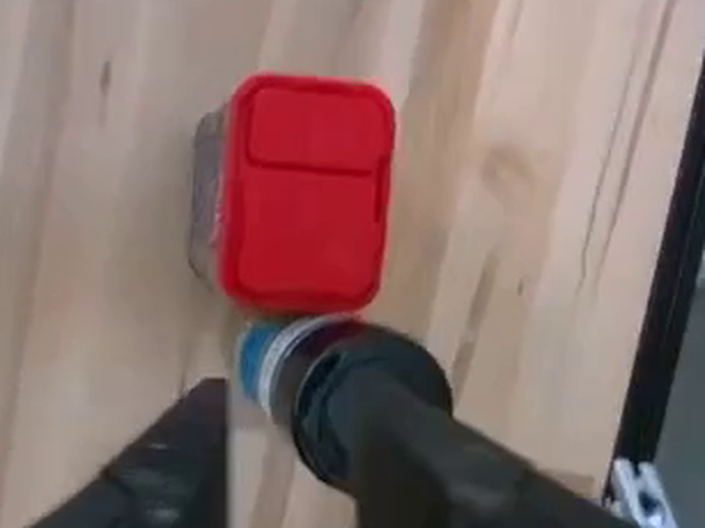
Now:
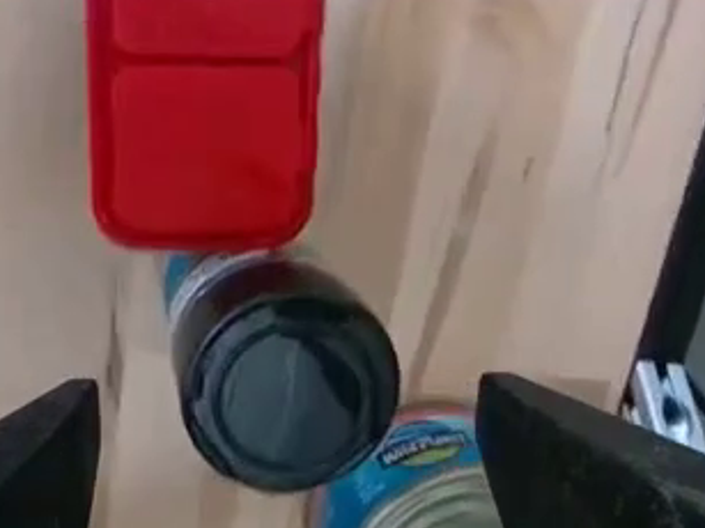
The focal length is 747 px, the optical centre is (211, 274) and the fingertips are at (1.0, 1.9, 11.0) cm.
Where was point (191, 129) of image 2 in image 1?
[300, 217]
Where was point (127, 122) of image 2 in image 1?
[255, 210]
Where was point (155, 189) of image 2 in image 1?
[272, 260]
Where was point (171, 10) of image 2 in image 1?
[292, 133]
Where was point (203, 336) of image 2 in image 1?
[303, 373]
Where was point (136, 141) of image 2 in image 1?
[260, 223]
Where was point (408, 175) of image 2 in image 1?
[427, 287]
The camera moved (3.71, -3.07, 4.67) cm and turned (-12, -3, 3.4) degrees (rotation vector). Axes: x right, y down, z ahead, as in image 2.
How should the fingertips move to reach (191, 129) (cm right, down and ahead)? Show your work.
Match in image 1: (300, 217)
Lens distortion: small
With the camera's turn undone = (300, 217) rotated by (12, 3, -3.4) degrees = (336, 47)
Parallax in x = 336 - 191 = 145 px
Pixels from centre = 336 - 211 = 125 px
Depth = (focal length * move right - pixels from centre * move ahead) / parallax = (747 * 3.71 - 125 * 4.67) / 145 = (2771.37 - 583.75) / 145 = 2187.62 / 145 = 15.1 cm
Right of the camera = (x - centre x) * depth / focal length = (191 - 211) * 15.1 / 747 = -0.4 cm
Down from the camera = (y - centre y) * depth / focal length = (129 - 274) * 15.1 / 747 = -2.9 cm
From the fingertips = (right, down, depth) - fingertips = (-0.4, -2.9, 15.1) - (1.0, 1.9, 11.0) = (-1.4, -4.8, 4.1) cm
Between the fingers? no
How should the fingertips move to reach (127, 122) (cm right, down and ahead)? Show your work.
Match in image 1: (255, 210)
Lens distortion: small
With the camera's turn undone = (255, 210) rotated by (12, 3, -3.4) degrees = (288, 43)
Parallax in x = 288 - 127 = 161 px
Pixels from centre = 288 - 211 = 77 px
Depth = (focal length * move right - pixels from centre * move ahead) / parallax = (747 * 3.71 - 77 * 4.67) / 161 = (2771.37 - 359.59) / 161 = 2411.78 / 161 = 15.0 cm
Right of the camera = (x - centre x) * depth / focal length = (127 - 211) * 15.0 / 747 = -1.7 cm
Down from the camera = (y - centre y) * depth / focal length = (122 - 274) * 15.0 / 747 = -3.1 cm
From the fingertips = (right, down, depth) - fingertips = (-1.7, -3.1, 15.0) - (1.0, 1.9, 11.0) = (-2.7, -5.0, 4.0) cm
Between the fingers? no
